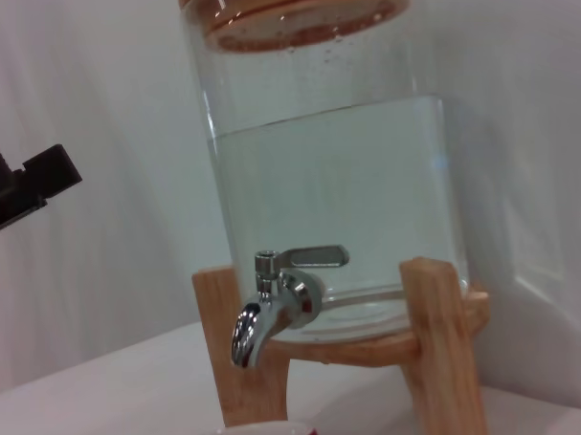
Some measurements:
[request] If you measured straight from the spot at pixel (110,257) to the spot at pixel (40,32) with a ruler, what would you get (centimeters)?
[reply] About 40.4 cm apart.
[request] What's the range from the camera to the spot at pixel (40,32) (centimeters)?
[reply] 100.9 cm.
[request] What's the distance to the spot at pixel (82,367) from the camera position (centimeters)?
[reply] It's about 72.1 cm away.
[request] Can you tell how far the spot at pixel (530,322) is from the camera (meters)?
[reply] Estimated at 0.432 m.
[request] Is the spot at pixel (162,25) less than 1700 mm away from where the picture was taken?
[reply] yes
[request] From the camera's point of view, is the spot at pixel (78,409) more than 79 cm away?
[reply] no
